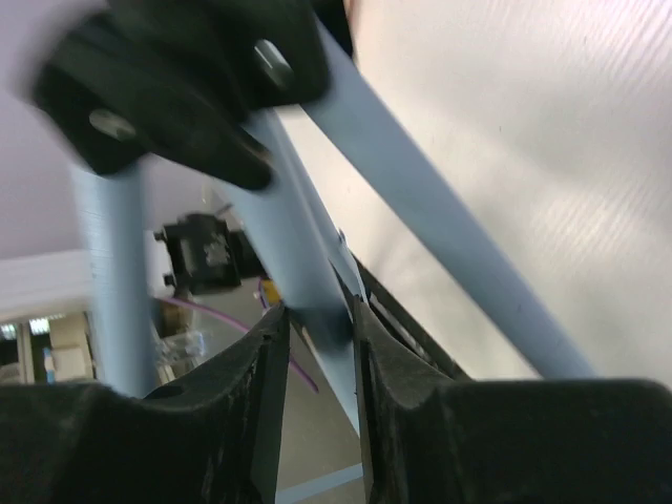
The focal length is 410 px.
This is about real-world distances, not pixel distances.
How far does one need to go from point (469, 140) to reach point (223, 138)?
22.7 cm

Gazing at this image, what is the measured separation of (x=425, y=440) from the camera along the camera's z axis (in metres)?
0.04

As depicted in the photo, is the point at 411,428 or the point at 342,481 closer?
the point at 411,428

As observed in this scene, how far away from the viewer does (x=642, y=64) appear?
0.20 meters

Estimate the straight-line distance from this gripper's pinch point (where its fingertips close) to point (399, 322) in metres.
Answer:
0.24

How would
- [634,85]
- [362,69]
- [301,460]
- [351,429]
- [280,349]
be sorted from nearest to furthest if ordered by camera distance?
[280,349]
[634,85]
[362,69]
[351,429]
[301,460]

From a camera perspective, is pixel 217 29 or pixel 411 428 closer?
pixel 411 428

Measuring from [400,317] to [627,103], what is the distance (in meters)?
0.23

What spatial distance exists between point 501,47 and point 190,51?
0.748ft

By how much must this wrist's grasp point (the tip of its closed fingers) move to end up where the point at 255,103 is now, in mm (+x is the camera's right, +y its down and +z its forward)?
(-16, -59, -43)

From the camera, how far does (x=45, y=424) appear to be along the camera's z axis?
0.03m

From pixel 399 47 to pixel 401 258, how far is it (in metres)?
0.17

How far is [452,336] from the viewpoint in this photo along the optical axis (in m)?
0.33

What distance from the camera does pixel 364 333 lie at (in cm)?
10.8

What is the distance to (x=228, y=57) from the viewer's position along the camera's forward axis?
0.10 m

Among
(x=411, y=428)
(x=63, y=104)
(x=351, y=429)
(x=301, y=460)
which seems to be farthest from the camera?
(x=301, y=460)

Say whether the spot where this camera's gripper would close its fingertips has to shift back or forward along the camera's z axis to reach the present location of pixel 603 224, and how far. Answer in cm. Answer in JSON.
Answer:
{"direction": "forward", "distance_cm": 7.5}

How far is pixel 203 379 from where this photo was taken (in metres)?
0.08

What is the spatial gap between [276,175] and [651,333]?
215 millimetres

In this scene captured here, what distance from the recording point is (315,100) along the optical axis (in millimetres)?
103

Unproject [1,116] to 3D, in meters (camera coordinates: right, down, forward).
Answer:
(-0.434, -0.178, 0.524)

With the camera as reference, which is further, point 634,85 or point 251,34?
point 634,85

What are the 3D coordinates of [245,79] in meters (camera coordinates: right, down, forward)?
(-0.023, -0.044, 0.102)

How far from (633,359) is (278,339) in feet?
0.69

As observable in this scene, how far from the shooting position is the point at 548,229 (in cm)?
24.9

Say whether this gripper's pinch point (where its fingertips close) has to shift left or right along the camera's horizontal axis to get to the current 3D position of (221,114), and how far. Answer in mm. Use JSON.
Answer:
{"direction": "left", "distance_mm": 22}

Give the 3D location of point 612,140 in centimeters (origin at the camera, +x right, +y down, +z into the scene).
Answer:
(14.4, -6.0, 21.4)
